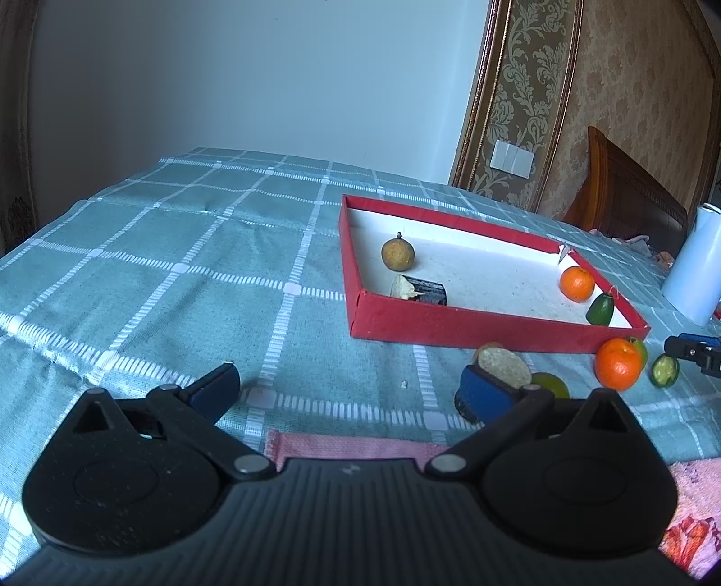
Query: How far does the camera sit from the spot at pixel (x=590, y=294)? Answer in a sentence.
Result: Looking through the camera, the spot at pixel (x=590, y=294) is about 31.3 centimetres away.
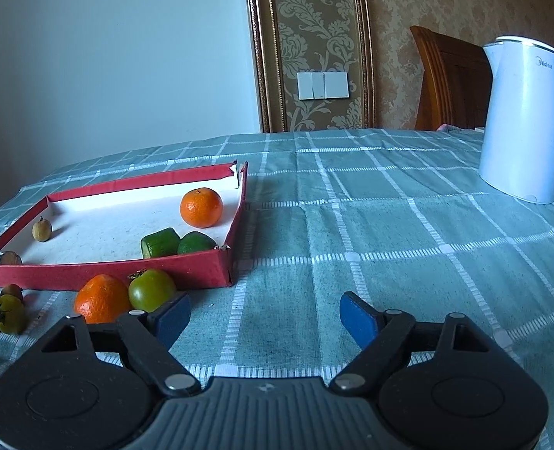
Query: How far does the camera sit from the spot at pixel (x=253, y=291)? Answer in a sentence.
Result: Looking through the camera, the spot at pixel (x=253, y=291) is about 20.7 centimetres away.
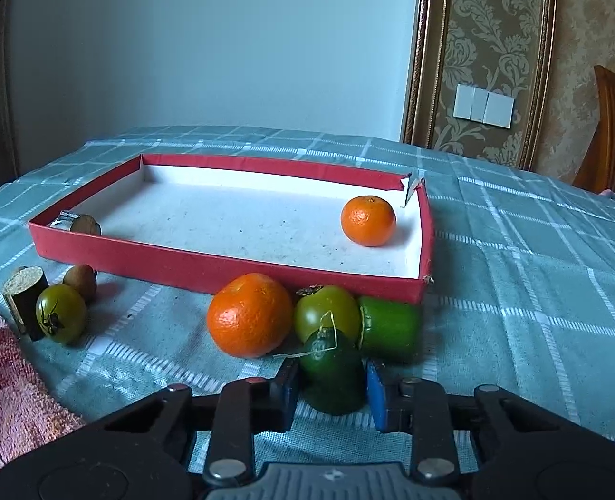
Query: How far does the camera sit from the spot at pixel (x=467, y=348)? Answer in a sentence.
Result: Looking through the camera, the spot at pixel (x=467, y=348) is about 18.8 centimetres away.
